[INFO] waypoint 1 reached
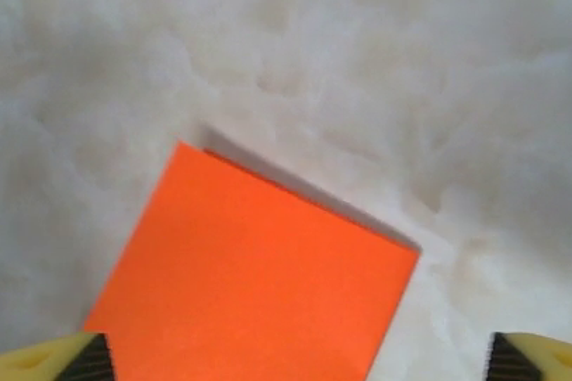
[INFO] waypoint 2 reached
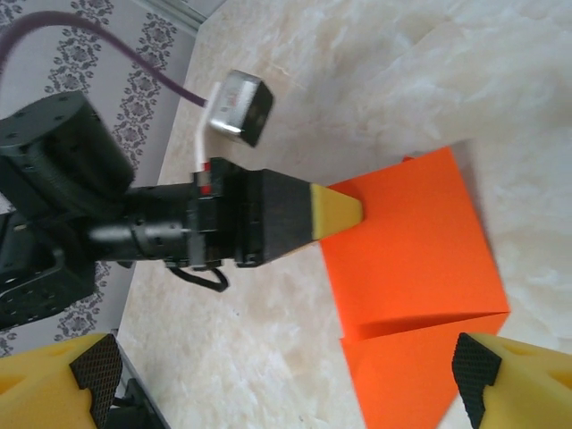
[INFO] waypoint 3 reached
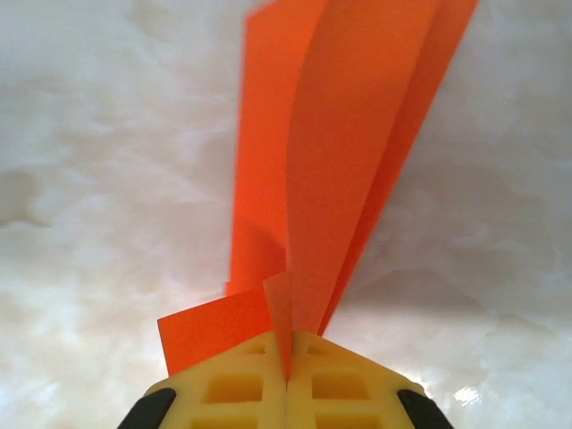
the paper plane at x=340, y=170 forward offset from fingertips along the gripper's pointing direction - 5.3 centimetres
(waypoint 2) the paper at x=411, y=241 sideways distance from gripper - right 7.9 centimetres
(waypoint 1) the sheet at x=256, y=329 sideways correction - left 1.5 centimetres
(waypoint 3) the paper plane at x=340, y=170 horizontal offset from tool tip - right 1.9 centimetres
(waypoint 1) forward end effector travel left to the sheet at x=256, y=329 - 7.5 centimetres
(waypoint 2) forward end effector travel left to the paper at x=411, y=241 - 12.5 centimetres
